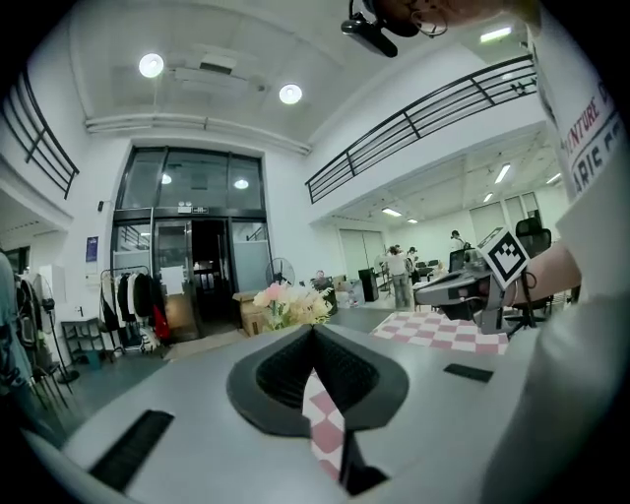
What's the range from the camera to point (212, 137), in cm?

roughly 259 cm

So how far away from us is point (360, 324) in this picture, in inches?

roughly 95 in

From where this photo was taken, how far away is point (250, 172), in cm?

roughly 350 cm

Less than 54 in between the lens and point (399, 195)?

no

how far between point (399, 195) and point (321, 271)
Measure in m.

roughly 2.65 m

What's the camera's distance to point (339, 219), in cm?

roughly 462 cm

